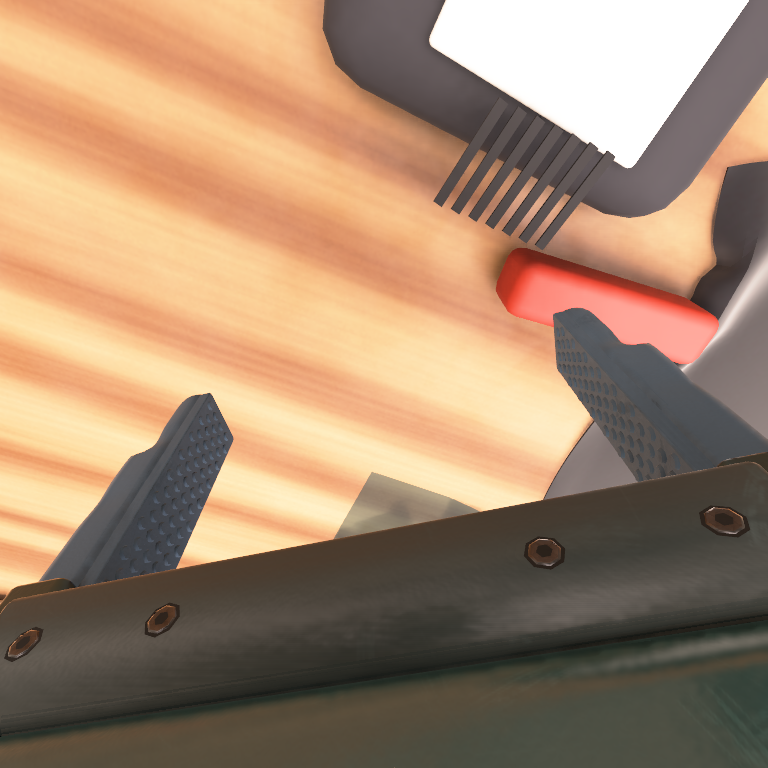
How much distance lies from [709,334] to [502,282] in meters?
0.087

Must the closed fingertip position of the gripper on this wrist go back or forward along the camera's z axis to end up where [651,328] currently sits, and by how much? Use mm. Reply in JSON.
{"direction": "forward", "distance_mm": 38}

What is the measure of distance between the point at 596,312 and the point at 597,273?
2.0 cm

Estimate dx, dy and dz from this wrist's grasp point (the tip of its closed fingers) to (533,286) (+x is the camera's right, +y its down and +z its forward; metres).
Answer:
(0.059, -0.037, 0.029)

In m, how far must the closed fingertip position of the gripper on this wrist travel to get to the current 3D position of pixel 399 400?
0.093

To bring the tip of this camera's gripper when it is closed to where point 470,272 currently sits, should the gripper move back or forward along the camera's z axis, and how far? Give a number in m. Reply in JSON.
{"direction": "forward", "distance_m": 0.058}

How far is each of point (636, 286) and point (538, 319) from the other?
0.154ft

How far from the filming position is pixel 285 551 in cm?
6.7

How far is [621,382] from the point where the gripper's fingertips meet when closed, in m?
0.072

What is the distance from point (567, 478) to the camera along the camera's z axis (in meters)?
0.271

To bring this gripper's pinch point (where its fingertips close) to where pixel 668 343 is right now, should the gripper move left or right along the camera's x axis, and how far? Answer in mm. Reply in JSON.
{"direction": "right", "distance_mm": 119}

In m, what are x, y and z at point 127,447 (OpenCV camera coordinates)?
(-0.143, 0.035, 0.260)

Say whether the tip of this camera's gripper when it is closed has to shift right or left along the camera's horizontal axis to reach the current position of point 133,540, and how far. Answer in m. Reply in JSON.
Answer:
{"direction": "left", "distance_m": 0.055}

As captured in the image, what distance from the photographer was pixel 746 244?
19.2 cm

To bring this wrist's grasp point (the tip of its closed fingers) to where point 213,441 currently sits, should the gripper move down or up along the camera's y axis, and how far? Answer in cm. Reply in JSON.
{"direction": "down", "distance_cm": 1.9}

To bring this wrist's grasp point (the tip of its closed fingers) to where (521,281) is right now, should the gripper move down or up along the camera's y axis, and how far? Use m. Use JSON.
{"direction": "up", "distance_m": 0.039}

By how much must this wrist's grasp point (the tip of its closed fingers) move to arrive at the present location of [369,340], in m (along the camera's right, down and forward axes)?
(-0.006, -0.020, 0.075)

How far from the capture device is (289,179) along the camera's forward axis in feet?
0.626

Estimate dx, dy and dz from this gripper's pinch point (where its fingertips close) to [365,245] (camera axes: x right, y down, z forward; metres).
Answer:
(-0.008, -0.059, 0.052)

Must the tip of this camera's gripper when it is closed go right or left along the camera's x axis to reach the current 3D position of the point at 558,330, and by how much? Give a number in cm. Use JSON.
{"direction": "right", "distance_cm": 5.2}
